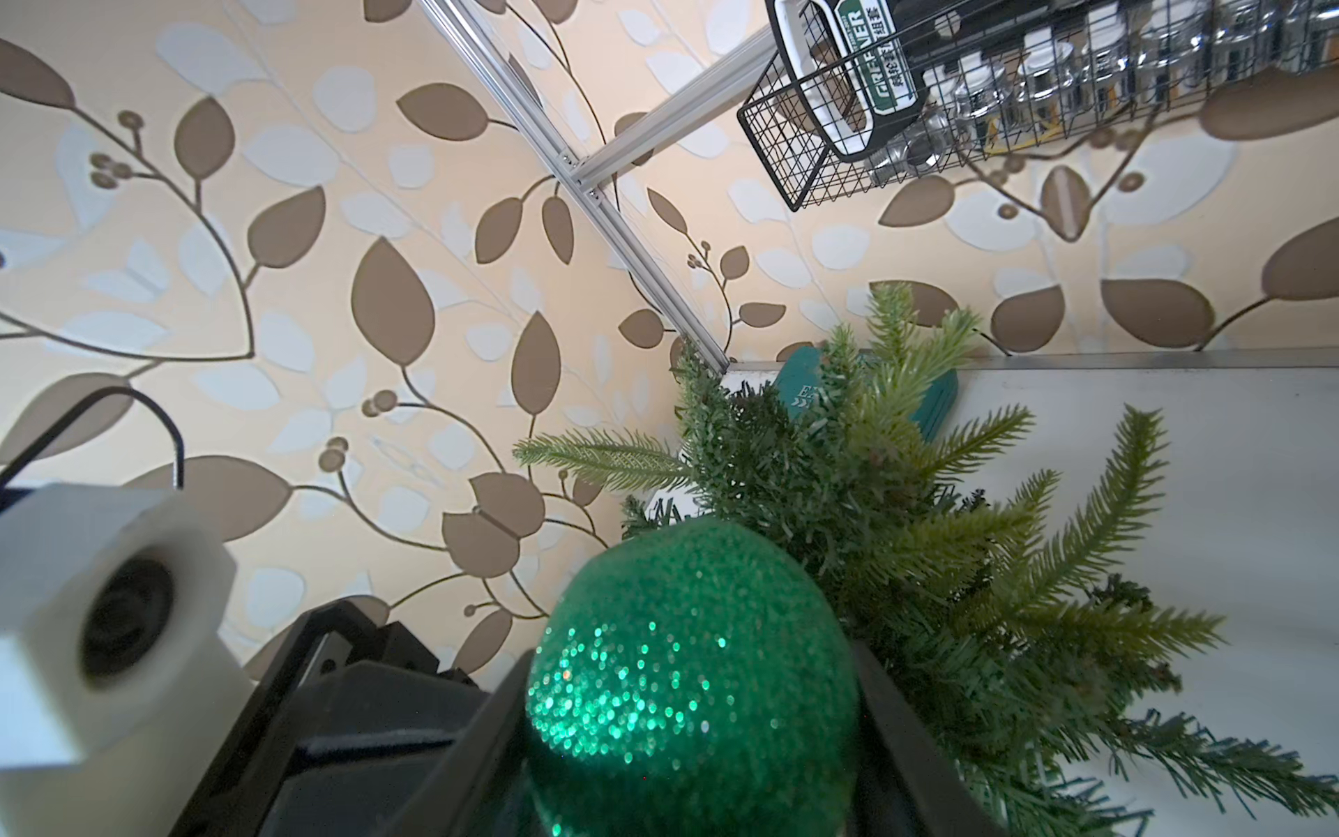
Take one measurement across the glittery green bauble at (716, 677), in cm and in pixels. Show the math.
Physical size ≈ 5.1 cm
Edge pixels: (530, 677), (855, 677)
Size in the image = 855 - 530 = 325 px
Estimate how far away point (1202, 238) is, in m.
0.39
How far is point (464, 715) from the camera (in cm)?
13.2
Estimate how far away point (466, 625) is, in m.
0.70
